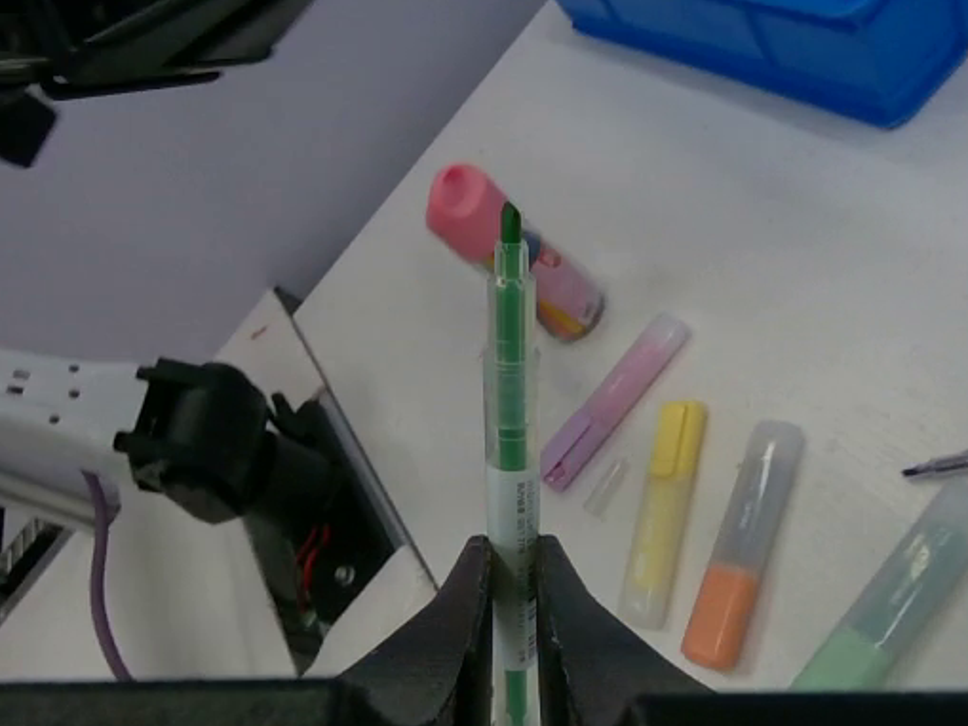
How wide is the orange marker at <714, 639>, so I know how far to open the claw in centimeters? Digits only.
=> 2.4
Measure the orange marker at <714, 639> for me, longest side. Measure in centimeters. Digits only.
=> 11.7
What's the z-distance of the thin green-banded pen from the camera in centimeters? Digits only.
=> 13.0
